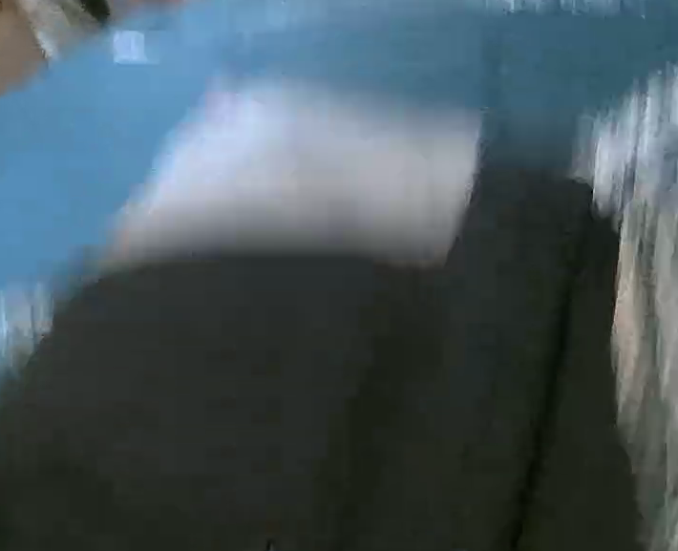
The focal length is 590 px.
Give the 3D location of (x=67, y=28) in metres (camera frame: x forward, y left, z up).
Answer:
(1.877, 0.980, 0.959)

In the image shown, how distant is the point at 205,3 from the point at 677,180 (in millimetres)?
894

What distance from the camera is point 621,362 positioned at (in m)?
0.169

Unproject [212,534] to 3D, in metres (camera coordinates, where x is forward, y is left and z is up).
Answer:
(0.155, 0.037, -0.073)

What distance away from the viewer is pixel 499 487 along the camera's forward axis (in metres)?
0.147

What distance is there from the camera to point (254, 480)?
0.543ft

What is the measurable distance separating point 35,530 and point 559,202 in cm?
24.0

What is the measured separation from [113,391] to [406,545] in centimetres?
13.1

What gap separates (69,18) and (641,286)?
2.257 meters

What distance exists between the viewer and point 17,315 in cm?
31.4

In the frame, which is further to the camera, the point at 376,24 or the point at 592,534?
the point at 376,24

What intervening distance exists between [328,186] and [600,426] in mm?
177

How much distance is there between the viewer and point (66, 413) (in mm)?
213

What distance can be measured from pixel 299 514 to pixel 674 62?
33.2 cm

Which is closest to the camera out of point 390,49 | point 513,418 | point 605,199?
point 513,418

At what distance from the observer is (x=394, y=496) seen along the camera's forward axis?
0.152 m

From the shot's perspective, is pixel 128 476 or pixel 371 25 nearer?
pixel 128 476

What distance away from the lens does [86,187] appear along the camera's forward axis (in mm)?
422

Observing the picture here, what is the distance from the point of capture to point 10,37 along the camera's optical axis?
64.15 inches

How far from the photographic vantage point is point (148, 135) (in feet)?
1.522

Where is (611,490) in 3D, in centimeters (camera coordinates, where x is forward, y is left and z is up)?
(13.8, -7.3, -5.5)

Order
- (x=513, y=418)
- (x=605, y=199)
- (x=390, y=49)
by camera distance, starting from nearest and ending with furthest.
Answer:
(x=513, y=418) → (x=605, y=199) → (x=390, y=49)

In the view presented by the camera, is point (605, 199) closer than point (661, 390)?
No
